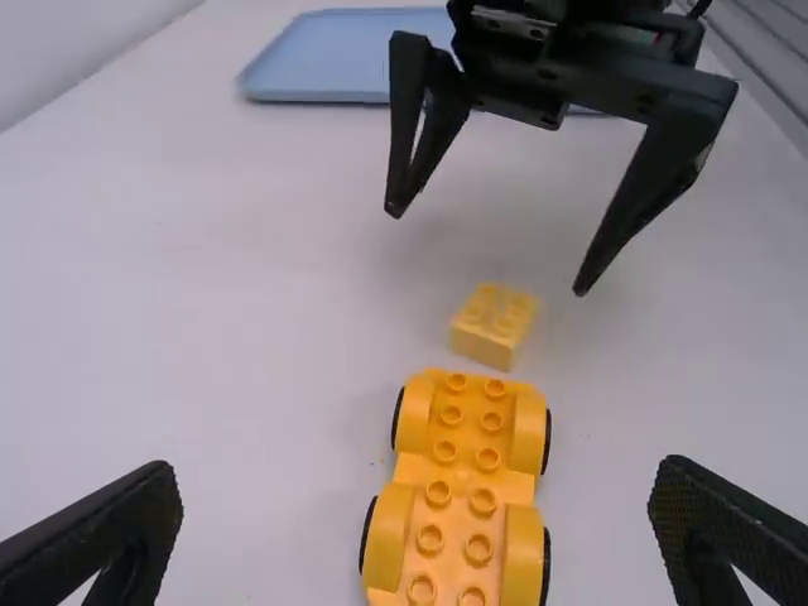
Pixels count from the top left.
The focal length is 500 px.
[request] Is the block located at (494, 325)'s width under 22 millimeters? Return JSON.
[reply] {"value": false}
